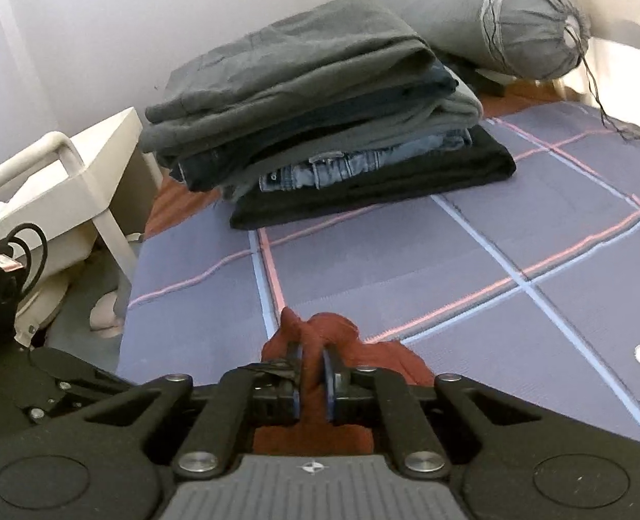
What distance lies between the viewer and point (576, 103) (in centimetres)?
44.3

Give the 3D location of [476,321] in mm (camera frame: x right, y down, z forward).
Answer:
(96, 38, 219)

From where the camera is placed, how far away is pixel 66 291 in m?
0.601

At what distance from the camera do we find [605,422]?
0.141m

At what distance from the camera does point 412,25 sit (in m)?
0.544

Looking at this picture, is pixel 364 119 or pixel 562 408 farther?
pixel 364 119

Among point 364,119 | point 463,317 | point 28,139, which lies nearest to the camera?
point 463,317

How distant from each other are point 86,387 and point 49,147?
302 mm

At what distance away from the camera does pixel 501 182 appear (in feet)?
1.072

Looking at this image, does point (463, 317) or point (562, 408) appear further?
point (463, 317)

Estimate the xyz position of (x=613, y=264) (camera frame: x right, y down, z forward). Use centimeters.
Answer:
(21.2, 0.3, 21.5)

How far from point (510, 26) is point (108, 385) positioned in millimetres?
535

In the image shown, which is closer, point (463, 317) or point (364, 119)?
point (463, 317)

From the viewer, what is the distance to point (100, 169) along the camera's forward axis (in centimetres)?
44.5

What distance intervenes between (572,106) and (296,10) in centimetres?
65.8

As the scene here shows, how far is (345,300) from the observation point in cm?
26.3

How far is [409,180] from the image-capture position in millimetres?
335

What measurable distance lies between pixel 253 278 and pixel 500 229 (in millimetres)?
203

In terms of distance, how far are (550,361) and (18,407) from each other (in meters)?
0.283

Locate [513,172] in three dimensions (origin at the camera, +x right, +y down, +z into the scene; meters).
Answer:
(0.184, -0.083, 0.321)

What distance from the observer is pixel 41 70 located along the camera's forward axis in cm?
65.8

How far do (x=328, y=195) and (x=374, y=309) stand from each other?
0.452ft

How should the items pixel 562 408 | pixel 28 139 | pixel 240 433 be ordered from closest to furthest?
1. pixel 240 433
2. pixel 562 408
3. pixel 28 139
